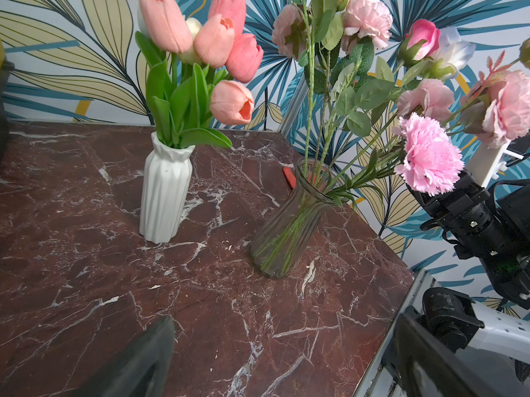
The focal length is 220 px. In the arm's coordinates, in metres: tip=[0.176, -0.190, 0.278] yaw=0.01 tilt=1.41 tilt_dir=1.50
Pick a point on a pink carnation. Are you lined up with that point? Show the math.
Pink carnation: pixel (432, 164)
Spot straight below the gripper: below the image
Error right in the image ≈ 0.109 m
Error up in the image ≈ 0.119 m
Image right, in the arm's axes = (cos(yaw), sin(yaw)) = (cos(0.01), sin(0.01)) = (1.000, 0.010)
Image up, in the arm's axes = (-sin(yaw), cos(yaw)) = (-0.010, 1.000)
Move = error right × image right + error up × image up = 0.109 × (1.000, 0.010) + 0.119 × (-0.010, 1.000) = (0.108, 0.120) m
Goal = tip + move = (0.176, -0.190) + (0.108, 0.120) = (0.284, -0.070) m
Length of the move = √(0.108² + 0.120²) = 0.161 m
Lined up (within 0.02 m)? 0.161 ≥ 0.02, so no
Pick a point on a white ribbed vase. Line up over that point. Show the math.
White ribbed vase: pixel (167, 164)
Spot straight below the gripper: below the image
Error right in the image ≈ -0.114 m
Error up in the image ≈ 0.216 m
Image right, in the arm's axes = (cos(yaw), sin(yaw)) = (cos(0.01), sin(0.01)) = (1.000, 0.010)
Image up, in the arm's axes = (-sin(yaw), cos(yaw)) = (-0.010, 1.000)
Move = error right × image right + error up × image up = -0.114 × (1.000, 0.010) + 0.216 × (-0.010, 1.000) = (-0.116, 0.215) m
Goal = tip + move = (0.176, -0.190) + (-0.116, 0.215) = (0.060, 0.025) m
Length of the move = √((-0.116)² + 0.215²) = 0.244 m
Lined up to begin with (within 0.02 m)? 0.244 ≥ 0.02, so no
